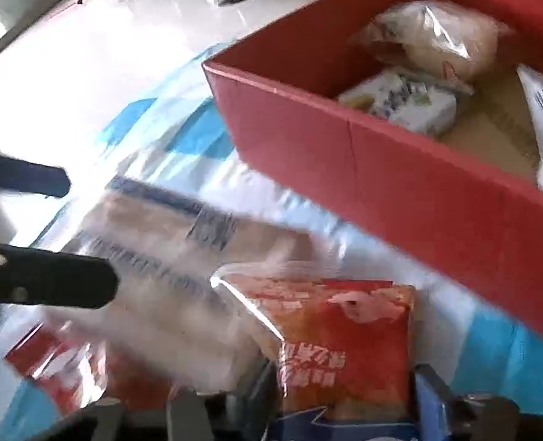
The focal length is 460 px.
The distance from the camera to the spot at pixel (240, 436) is 9.1 centimetres.
The distance between the camera and the spot at pixel (464, 195) comes out to 13.4 centimetres.
From where the picture was taken, the spot at pixel (389, 435) is about 11.3 centimetres away.
